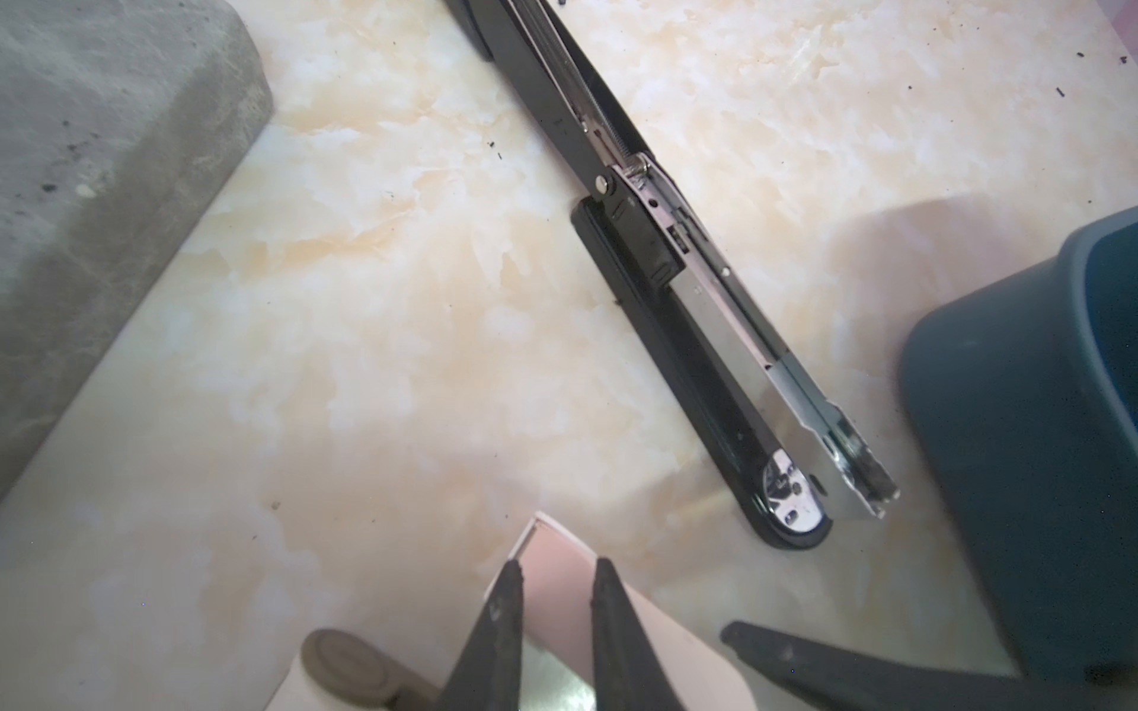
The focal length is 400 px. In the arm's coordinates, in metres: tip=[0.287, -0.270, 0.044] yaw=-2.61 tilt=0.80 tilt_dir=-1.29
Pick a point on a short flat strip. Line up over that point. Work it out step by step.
Short flat strip: at (556, 544)
Going straight down, the gripper lands at: (537, 573)
Offset right in the image ≈ 0.006 m
Offset up in the image ≈ 0.007 m
Image right, in the arm's axes = (cos(yaw), sin(yaw)) = (cos(-2.61), sin(-2.61)) = (-0.862, -0.507)
Image up, in the arm's axes = (-sin(yaw), cos(yaw)) = (0.507, -0.862)
Move = offset right × image right + offset up × image up = 0.006 × (-0.862, -0.507) + 0.007 × (0.507, -0.862) = (-0.002, -0.009) m
Goal = tip + move = (0.287, -0.270) + (-0.002, -0.009) = (0.285, -0.279) m
Distance to move = √((-0.002)² + (-0.009)²) = 0.009 m
Lined up to begin with (within 0.02 m)? 0.009 < 0.02, so yes
